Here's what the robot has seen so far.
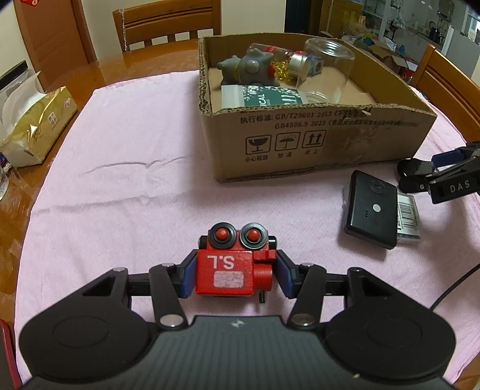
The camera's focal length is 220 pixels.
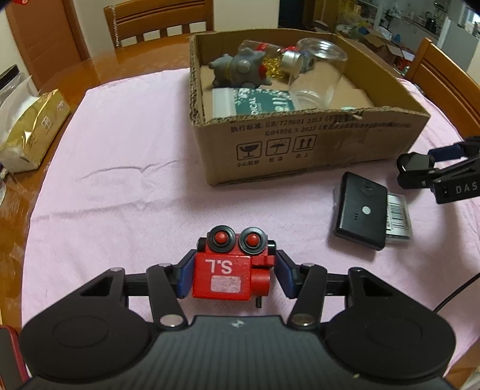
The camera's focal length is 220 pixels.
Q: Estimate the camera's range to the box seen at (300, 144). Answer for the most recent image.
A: 17.5cm
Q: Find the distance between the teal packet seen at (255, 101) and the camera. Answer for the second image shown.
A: 18.4cm
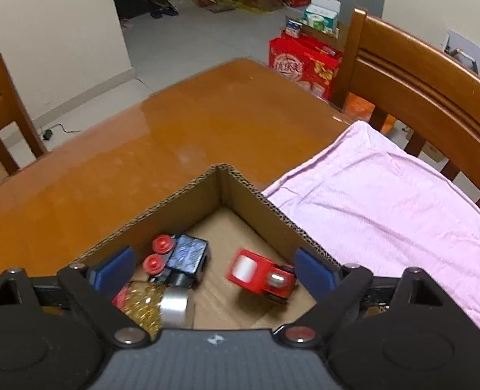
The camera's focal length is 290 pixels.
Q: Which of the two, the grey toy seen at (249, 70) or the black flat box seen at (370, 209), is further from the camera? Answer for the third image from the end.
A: The grey toy
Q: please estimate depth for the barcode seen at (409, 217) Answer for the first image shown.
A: 16.7cm
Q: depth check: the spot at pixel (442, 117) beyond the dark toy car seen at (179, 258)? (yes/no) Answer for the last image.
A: Yes
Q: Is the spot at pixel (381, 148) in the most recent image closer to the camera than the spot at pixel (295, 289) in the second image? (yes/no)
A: No
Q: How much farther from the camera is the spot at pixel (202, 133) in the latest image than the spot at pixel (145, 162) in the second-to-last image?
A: 17.3cm
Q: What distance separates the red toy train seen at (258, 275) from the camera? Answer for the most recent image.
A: 21.5cm
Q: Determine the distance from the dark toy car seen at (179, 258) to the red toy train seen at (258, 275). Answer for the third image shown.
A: 7.2cm
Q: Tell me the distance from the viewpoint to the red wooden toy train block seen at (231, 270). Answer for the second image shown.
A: 12.9cm
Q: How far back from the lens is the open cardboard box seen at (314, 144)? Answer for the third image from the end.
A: 17.5cm
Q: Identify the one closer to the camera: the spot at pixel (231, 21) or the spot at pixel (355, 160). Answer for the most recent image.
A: The spot at pixel (355, 160)
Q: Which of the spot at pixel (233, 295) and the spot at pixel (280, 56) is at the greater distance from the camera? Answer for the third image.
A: The spot at pixel (280, 56)
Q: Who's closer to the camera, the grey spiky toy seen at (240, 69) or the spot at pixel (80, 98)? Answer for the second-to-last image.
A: The grey spiky toy seen at (240, 69)
